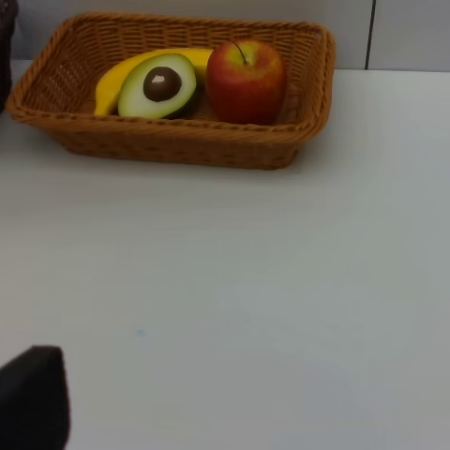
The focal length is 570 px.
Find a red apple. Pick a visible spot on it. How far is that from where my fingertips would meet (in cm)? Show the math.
Where the fingertips would meet: pixel (285, 368), depth ≈ 12.0 cm
Red apple: pixel (246, 69), depth ≈ 54.3 cm
Ahead = object depth − fingertip depth = 54.3 − 12.0 = 42.3 cm
Right of the fingertips ≈ -2.9 cm
Down from the fingertips ≈ -17.8 cm
Straight-line distance = √(ahead² + right² + down²) = √(42.3² + (-2.9)² + (-17.8)²) = 46.0 cm
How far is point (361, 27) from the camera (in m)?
0.667
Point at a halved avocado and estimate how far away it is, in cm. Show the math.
Position in the image: (157, 88)
Edge pixels: (122, 86), (196, 86)
Apparent span = 196 − 122 = 74 px
Actual span ≈ 7.5 cm
Depth = focal length × actual span ÷ apparent span = 570 × 7.5 ÷ 74 = 57.8 cm
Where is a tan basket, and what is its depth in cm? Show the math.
Position in the image: (52, 98)
Edge pixels: (19, 82), (330, 98)
Apparent span = √((330 − 19)² + (98 − 82)²) = 311 px
Actual span ≈ 29.7 cm
Depth = focal length × actual span ÷ apparent span = 570 × 29.7 ÷ 311 = 54.4 cm
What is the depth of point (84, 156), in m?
0.580
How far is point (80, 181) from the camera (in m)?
0.555
